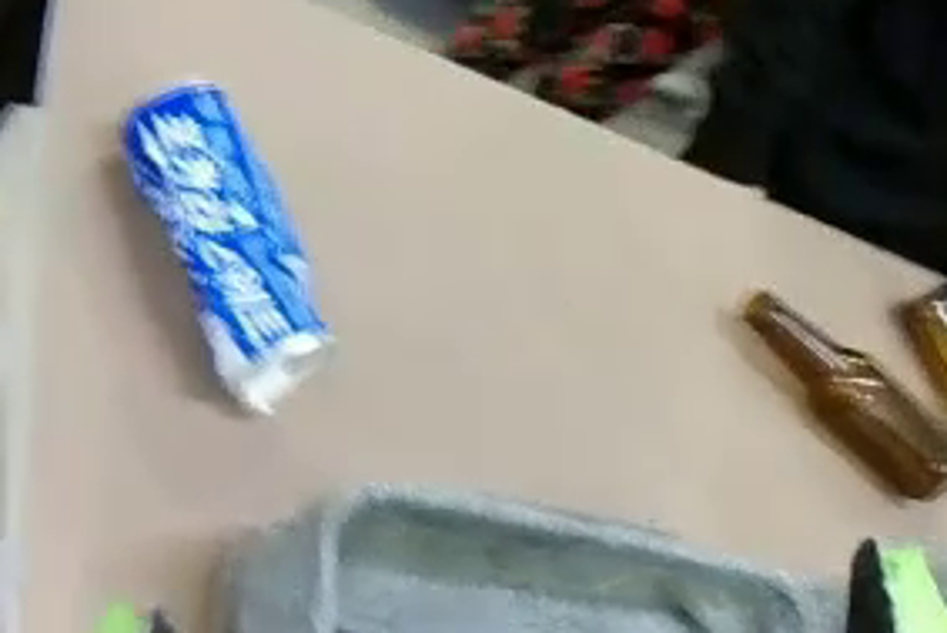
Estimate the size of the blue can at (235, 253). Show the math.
Real span ≈ 13.7 cm
Endpoints: (165, 91), (293, 386)
Span in the image = √((293 − 165)² + (386 − 91)²) = 322 px
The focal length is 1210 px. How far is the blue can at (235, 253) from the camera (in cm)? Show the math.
Depth = focal length × real span / span in the image = 1210 × 13.7 / 322 = 51.5 cm
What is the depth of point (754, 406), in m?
0.734
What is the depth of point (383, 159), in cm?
64.1
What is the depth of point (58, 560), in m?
0.426
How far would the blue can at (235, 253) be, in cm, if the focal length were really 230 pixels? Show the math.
Depth = focal length × real span / span in the image = 230 × 13.7 / 322 = 9.8 cm
